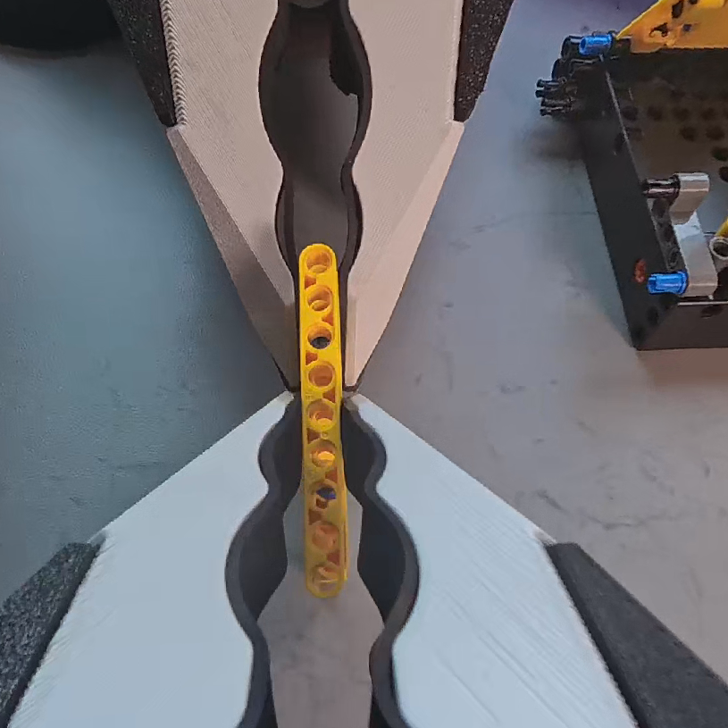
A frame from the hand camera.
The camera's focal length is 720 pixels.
Operator: Q: distance between the thin yellow perforated plastic beam at pixel (323, 432) and the point at (201, 568)? In centimeters, please.
Robot: ~5.4 centimetres
Operator: Tell me how far it is between the point at (544, 117) and the point at (211, 288). In centimeters, please.
Robot: ~13.3 centimetres
Operator: Is the thin yellow perforated plastic beam at pixel (323, 432) at less than 6 centimetres from the camera? Yes or no?
Robot: no
Operator: how much further back is the point at (544, 117) compared to the point at (201, 568)
In centimeters, please.
Robot: ~18.1 centimetres
Operator: hey which is further back, the point at (668, 645) or the point at (211, 288)
Robot: the point at (211, 288)
